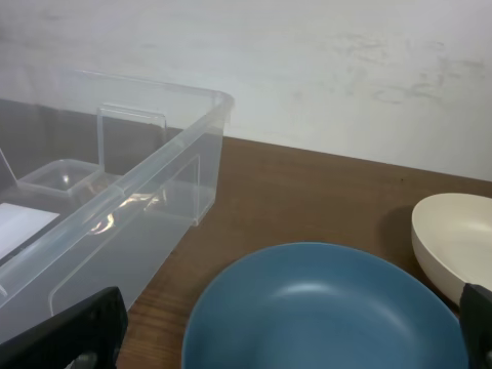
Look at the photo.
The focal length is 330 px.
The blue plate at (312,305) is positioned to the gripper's right.
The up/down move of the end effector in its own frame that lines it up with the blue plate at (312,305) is 16 cm down.
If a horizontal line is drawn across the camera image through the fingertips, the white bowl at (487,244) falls above it.
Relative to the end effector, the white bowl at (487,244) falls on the right.
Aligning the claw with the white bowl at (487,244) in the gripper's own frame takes 26 cm to the right and 17 cm down.
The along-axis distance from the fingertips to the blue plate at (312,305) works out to 16 cm.
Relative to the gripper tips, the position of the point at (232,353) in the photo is lower.
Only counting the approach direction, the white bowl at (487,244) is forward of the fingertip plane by 28 cm.
